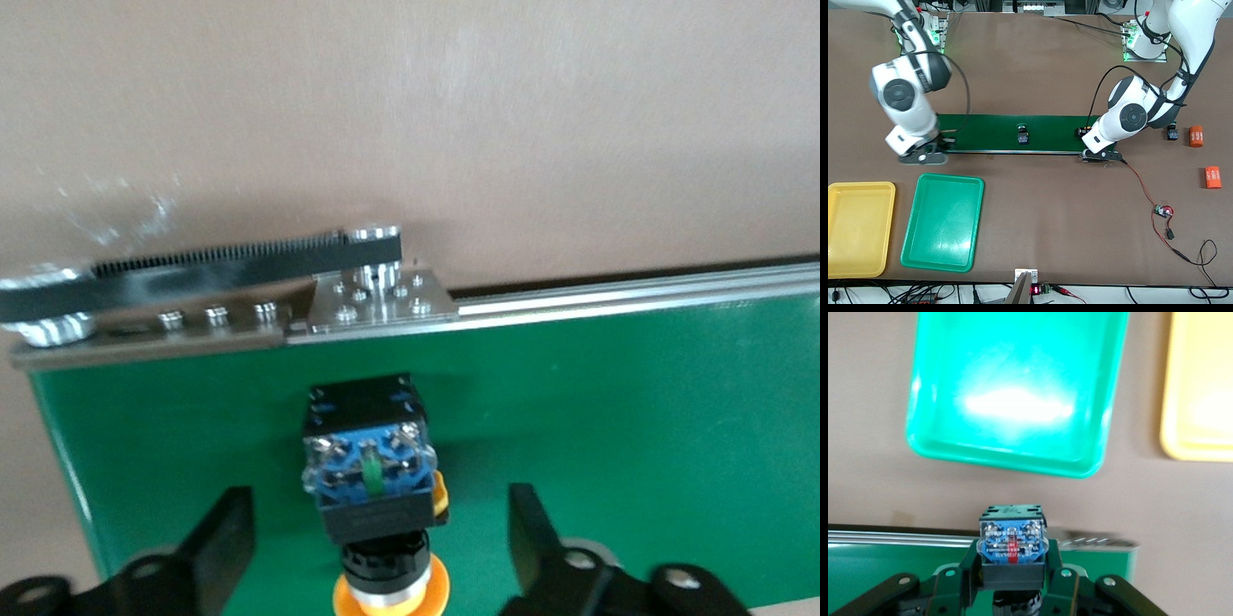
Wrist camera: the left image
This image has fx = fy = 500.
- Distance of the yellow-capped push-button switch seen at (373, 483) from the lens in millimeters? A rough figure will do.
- ~139 millimeters
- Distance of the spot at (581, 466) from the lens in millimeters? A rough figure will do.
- ~183 millimeters
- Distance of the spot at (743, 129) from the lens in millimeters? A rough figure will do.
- ~224 millimeters
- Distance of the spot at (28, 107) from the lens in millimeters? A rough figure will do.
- ~182 millimeters
